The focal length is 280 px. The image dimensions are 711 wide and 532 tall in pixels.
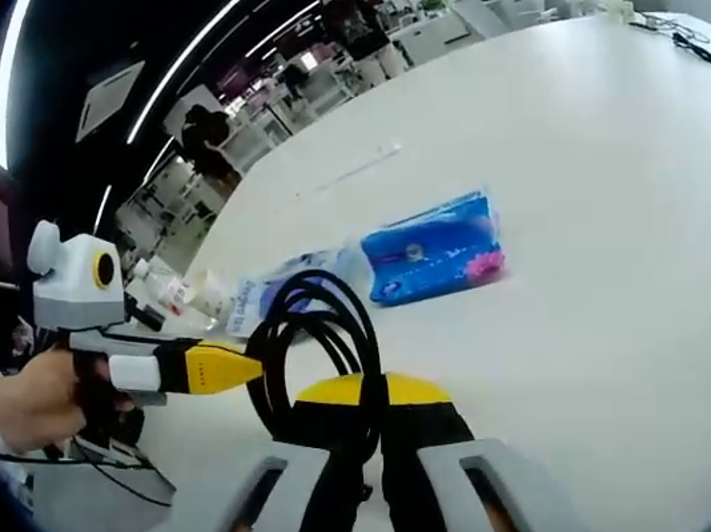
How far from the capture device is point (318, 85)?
2338 mm

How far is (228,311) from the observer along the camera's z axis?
413mm

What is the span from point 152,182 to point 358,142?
5.809m

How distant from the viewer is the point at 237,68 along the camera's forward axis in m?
2.593

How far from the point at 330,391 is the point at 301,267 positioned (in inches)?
11.86

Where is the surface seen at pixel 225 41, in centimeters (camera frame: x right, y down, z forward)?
(-256.2, -418.1, 361.3)

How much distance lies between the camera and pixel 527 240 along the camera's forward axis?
213mm

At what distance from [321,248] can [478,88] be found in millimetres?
443

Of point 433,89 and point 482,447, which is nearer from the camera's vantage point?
point 482,447

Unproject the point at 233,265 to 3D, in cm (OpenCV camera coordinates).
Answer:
(-26.3, 0.1, 56.6)

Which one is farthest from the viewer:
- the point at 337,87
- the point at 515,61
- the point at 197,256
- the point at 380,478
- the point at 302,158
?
the point at 337,87

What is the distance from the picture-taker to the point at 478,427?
6.07 inches

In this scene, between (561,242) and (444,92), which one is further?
(444,92)

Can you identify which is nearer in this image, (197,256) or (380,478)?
(380,478)

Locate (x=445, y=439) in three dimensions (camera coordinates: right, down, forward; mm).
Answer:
(25, 50, 66)

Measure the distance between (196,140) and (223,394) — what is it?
137.64 inches

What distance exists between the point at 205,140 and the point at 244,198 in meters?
2.650

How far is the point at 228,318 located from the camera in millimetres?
415

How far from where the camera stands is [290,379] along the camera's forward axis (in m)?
0.280

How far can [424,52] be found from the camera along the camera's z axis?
2.220 meters

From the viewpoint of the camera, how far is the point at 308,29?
2.332 metres

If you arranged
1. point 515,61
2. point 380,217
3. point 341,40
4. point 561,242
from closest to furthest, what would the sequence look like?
1. point 561,242
2. point 380,217
3. point 515,61
4. point 341,40

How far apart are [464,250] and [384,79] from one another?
2759 mm
